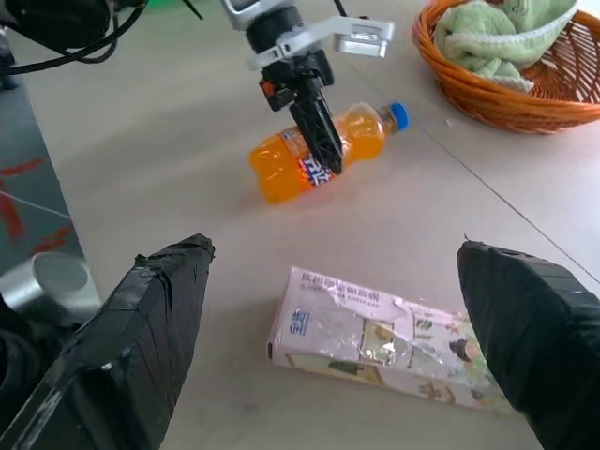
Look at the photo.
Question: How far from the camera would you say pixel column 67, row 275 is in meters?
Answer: around 0.420 m

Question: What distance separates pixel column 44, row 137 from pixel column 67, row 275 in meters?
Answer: around 0.154 m

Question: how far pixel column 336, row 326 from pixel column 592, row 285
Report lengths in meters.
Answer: around 0.247 m

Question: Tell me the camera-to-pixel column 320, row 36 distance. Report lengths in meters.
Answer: around 0.266 m

